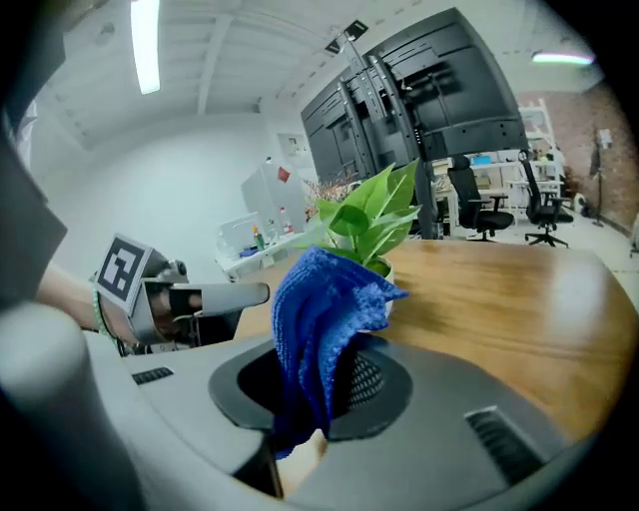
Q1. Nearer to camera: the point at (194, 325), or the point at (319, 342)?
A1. The point at (319, 342).

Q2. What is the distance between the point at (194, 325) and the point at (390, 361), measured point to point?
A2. Roughly 21.6 cm.

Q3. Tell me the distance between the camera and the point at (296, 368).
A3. Roughly 7.1 cm.

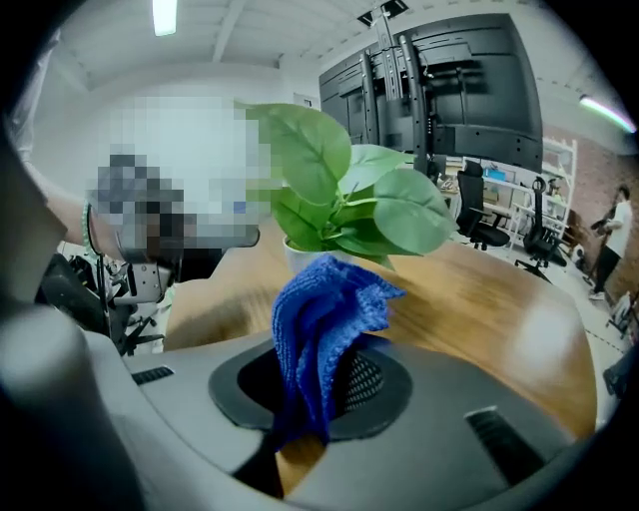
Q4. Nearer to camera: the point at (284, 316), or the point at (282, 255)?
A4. The point at (284, 316).

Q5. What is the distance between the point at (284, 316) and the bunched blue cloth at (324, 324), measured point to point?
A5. Roughly 2.5 cm.

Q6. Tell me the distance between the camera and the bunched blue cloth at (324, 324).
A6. Roughly 8.1 cm.

